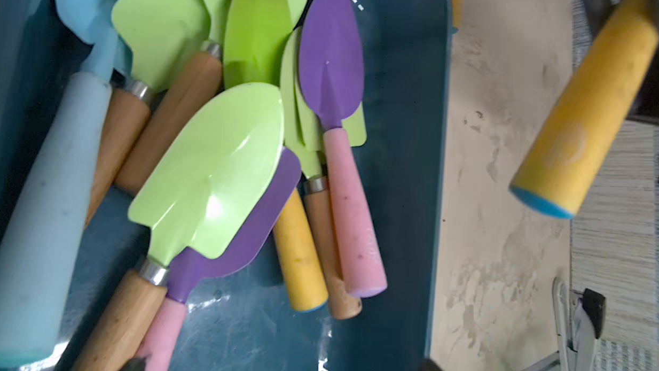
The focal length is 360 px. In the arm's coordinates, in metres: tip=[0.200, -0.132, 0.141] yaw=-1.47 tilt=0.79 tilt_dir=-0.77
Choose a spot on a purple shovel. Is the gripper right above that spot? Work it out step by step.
Purple shovel: at (332, 47)
Going straight down, the gripper lands at: (154, 252)
Gap right in the image ≈ 0.127 m
Gap up in the image ≈ 0.118 m
Image right, in the arm's axes = (cos(yaw), sin(yaw)) = (cos(-1.47), sin(-1.47)) = (0.101, -0.995)
Image up, in the arm's axes = (-sin(yaw), cos(yaw)) = (0.995, 0.101)
Move = gap right × image right + gap up × image up = 0.127 × (0.101, -0.995) + 0.118 × (0.995, 0.101) = (0.130, -0.114) m
New position = tip + move = (0.200, -0.132) + (0.130, -0.114) = (0.330, -0.246) m
Length of the move = √(0.130² + (-0.114)²) = 0.173 m
Lined up (within 0.02 m)? 0.173 ≥ 0.02, so no
